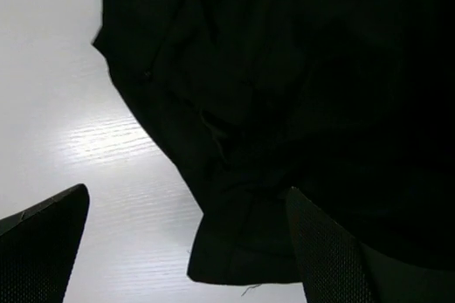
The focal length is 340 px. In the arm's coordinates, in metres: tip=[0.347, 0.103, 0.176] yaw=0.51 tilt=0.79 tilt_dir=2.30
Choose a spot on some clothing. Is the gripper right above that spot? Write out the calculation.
Clothing: at (303, 65)
Spot straight below the gripper: (230, 155)
Offset right in the picture ~ 0.057 m
Offset up in the picture ~ 0.070 m
Picture right, in the arm's axes = (cos(yaw), sin(yaw)) = (cos(0.51), sin(0.51)) = (0.873, 0.488)
Picture up, in the arm's axes = (-sin(yaw), cos(yaw)) = (-0.488, 0.873)
Move = offset right * picture right + offset up * picture up = 0.057 * (0.873, 0.488) + 0.070 * (-0.488, 0.873) = (0.016, 0.089) m
New position = tip + move = (0.347, 0.103) + (0.016, 0.089) = (0.363, 0.192) m
Length of the move = sqrt(0.016**2 + 0.089**2) = 0.090 m
Lined up (within 0.02 m)? 0.090 >= 0.02, so no
